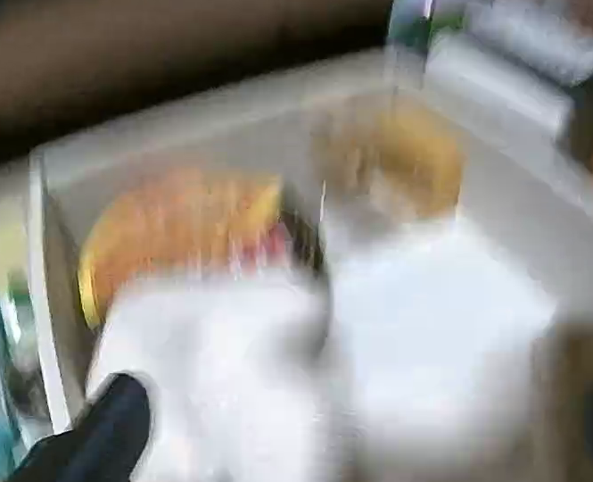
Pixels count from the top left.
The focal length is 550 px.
The point at [448, 182] is how far from the camera, in cm? Round it.
around 40 centimeters
the point at [420, 84] vs the point at [33, 188], which is further away
the point at [420, 84]
whats closer to the camera the point at [122, 62] or the point at [156, 155]
the point at [156, 155]
Checking: how far is the point at [333, 336] from my camera right now, in cm? Round it.
around 36 centimeters
Checking: how far is the point at [192, 185] from my camera right now, in cm? Round it.
around 41 centimeters
From the point at [448, 182], how far is the point at [33, 188], in cm? Round it.
around 30 centimeters
Please estimate how far the point at [420, 84] lies from the point at [156, 155]. [cm] Round it.
around 21 centimeters
